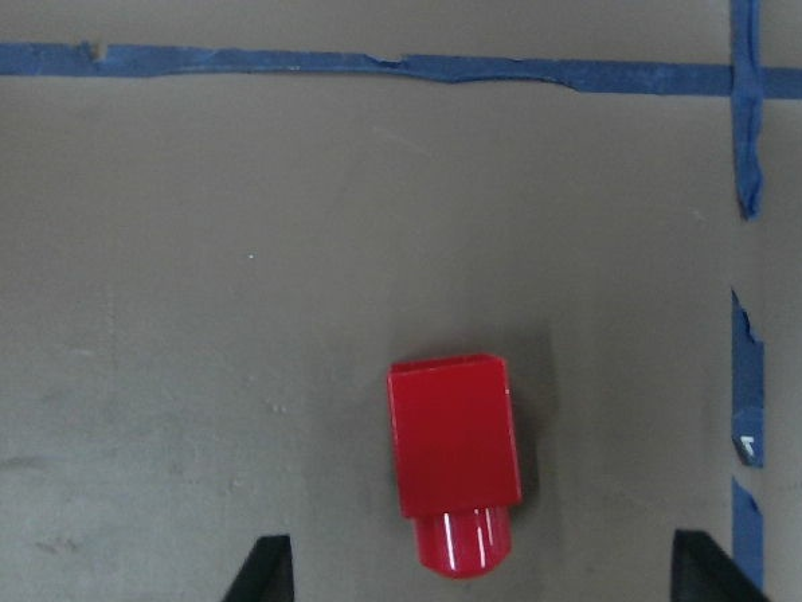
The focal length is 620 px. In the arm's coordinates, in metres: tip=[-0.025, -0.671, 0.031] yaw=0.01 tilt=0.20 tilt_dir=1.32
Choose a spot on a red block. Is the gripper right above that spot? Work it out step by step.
Red block: pixel (452, 419)
Spot straight below the gripper: (477, 544)
Offset right in the image ≈ -0.007 m
Offset up in the image ≈ 0.033 m
Image right, in the arm's axes = (cos(yaw), sin(yaw)) = (cos(0.01), sin(0.01)) = (1.000, 0.010)
Image up, in the arm's axes = (-sin(yaw), cos(yaw)) = (-0.010, 1.000)
Move = offset right * image right + offset up * image up = -0.007 * (1.000, 0.010) + 0.033 * (-0.010, 1.000) = (-0.007, 0.033) m
Target = tip + move = (-0.025, -0.671) + (-0.007, 0.033) = (-0.032, -0.638) m
Length of the move = sqrt((-0.007)^2 + 0.033^2) = 0.034 m
Lined up (within 0.02 m)? 0.034 >= 0.02, so no
